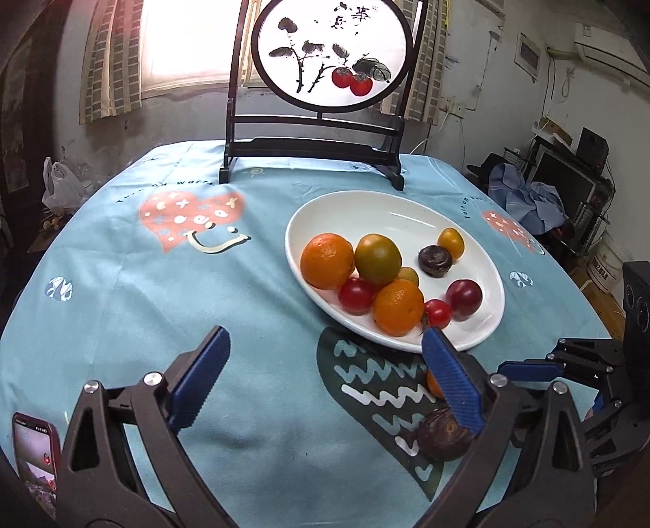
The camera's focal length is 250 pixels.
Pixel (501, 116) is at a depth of 104 centimetres.
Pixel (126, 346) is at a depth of 15 centimetres.
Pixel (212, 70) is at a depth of 77 centimetres.
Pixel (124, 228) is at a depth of 24 centimetres.
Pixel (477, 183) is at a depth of 115 centimetres.
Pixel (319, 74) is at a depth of 38 centimetres.
